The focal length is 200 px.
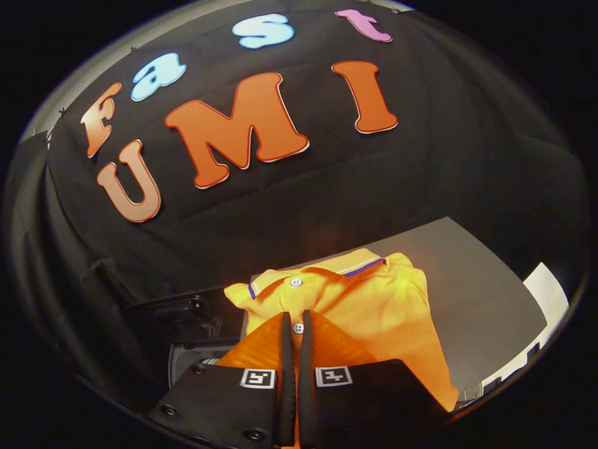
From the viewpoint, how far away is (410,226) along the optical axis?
72.5 centimetres

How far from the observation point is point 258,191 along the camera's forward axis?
603 millimetres

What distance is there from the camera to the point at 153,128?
433mm

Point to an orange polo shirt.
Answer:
(371,300)

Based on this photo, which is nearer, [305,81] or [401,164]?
[305,81]

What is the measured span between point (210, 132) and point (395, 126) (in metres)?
0.572

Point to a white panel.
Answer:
(547,293)

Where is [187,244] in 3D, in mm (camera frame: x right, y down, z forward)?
(-417, 83, 668)

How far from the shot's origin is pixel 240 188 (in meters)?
0.591

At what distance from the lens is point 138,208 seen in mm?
566

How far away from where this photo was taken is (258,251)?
71.2 centimetres

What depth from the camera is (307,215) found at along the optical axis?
661 mm

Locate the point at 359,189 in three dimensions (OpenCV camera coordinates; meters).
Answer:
(0.197, -0.133, 0.629)

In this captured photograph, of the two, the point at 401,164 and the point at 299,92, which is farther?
the point at 401,164

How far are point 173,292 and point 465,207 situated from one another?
1.513 m

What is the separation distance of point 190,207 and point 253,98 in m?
0.442

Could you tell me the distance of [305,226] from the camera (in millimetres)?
682

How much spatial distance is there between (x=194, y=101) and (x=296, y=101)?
0.304m
